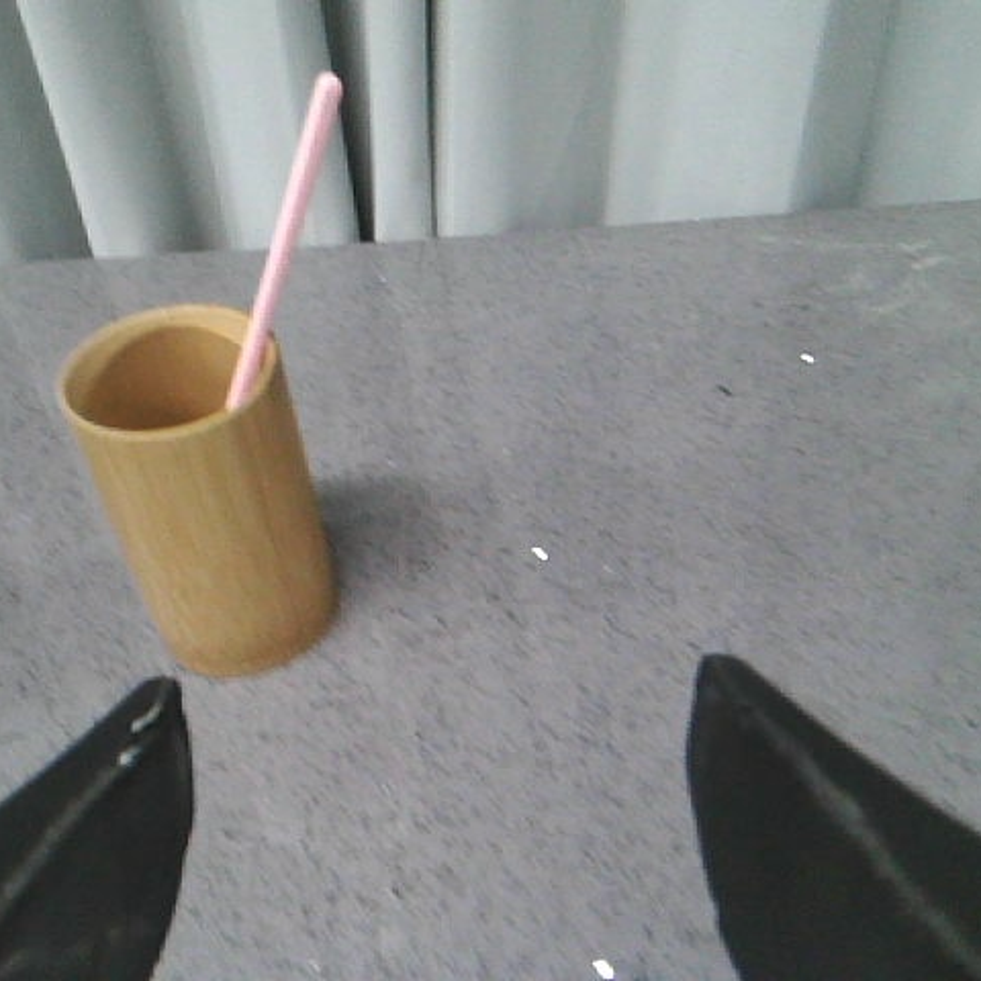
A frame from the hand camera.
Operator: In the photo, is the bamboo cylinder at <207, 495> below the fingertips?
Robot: no
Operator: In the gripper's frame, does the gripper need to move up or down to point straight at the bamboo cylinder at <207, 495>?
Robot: down
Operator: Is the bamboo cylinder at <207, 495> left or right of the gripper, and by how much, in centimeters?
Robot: 8.2 to the left
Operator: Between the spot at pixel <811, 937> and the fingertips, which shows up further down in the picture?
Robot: the spot at pixel <811, 937>
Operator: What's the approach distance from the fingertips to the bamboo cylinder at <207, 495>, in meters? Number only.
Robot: 0.224
